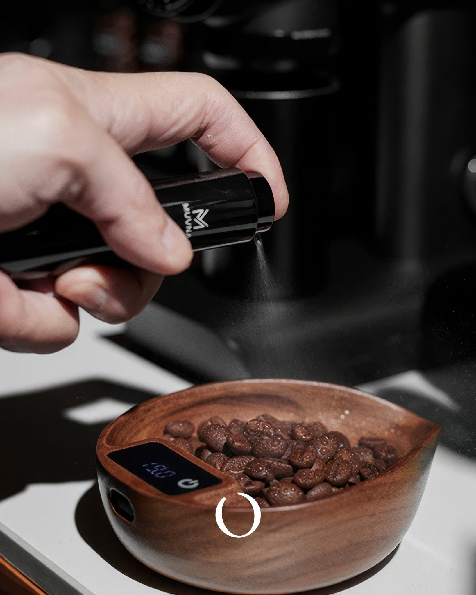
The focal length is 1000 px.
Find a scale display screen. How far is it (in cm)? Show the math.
Pixel: (164, 468)
Edges: (110, 453), (216, 485)
Span in pixels = sqrt((216 - 110)^2 + (485 - 453)^2) = 111 px
Physical span: about 3.7 cm
Distance from the camera = focal length * physical span / span in pixels = 1000 * 3.7 / 111 = 33.3 cm
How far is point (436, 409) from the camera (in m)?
0.404
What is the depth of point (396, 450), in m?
0.368
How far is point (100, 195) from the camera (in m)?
0.308
